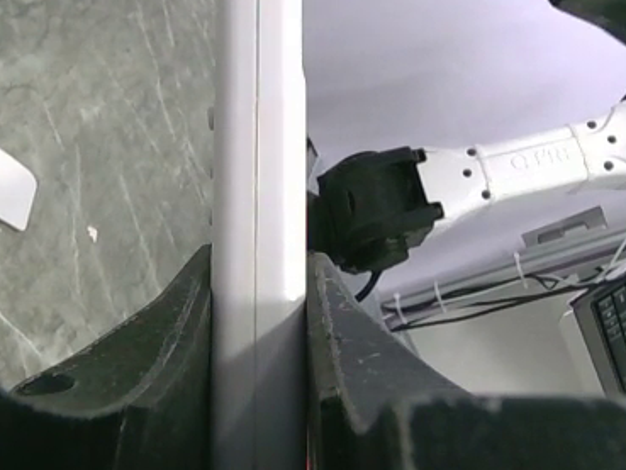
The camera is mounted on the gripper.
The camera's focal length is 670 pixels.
- quick check: the spot at x=365, y=260 or the spot at x=448, y=265 closer to cam?
- That's the spot at x=365, y=260.
- Camera distance of the spot at x=185, y=36?
- It's about 589 millimeters away.
- Between the spot at x=185, y=36 and the spot at x=365, y=260, what's the distance?
- roughly 263 millimeters
- If I drew a straight line from the spot at x=104, y=153 to the spot at x=68, y=338, how long would it be?
- Close to 130 millimeters.
- Is the separation between the spot at x=545, y=258 and the camera under 600 millimeters? (yes/no)
- No.
